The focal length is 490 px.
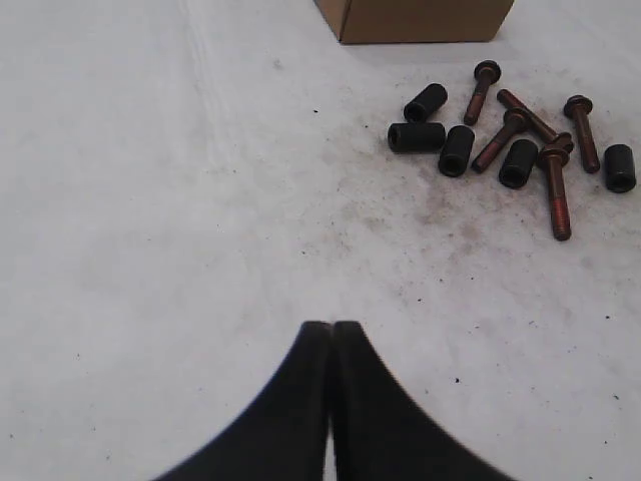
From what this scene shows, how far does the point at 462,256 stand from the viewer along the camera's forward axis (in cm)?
26.9

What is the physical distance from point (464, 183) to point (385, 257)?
0.088 m

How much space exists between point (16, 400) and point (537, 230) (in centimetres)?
27.0

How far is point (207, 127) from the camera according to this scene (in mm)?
297

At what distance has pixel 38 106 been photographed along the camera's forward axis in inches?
11.07

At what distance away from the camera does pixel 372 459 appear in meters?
0.065

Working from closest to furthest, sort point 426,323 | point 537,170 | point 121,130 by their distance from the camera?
1. point 426,323
2. point 121,130
3. point 537,170

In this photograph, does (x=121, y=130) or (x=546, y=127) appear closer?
(x=121, y=130)

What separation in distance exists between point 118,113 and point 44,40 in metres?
0.087

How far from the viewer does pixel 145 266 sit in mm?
226

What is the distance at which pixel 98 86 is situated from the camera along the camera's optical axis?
302 millimetres

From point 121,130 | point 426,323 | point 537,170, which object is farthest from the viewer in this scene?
point 537,170

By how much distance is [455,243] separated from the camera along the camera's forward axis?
275 mm

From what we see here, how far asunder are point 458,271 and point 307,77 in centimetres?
17.8

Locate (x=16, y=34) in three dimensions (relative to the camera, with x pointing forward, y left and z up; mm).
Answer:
(321, 196, 119)

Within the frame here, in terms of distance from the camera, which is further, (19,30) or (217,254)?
(19,30)

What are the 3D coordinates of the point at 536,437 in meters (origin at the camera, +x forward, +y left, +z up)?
(0.209, -0.090, -0.091)

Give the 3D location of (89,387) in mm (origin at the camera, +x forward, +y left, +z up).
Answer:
(187, 87, -63)

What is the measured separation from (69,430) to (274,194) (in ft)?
0.472

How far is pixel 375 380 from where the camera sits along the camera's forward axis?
88 millimetres

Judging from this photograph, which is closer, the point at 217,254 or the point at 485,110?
the point at 217,254

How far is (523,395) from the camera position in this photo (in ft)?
0.724

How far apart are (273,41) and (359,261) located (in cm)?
20.8
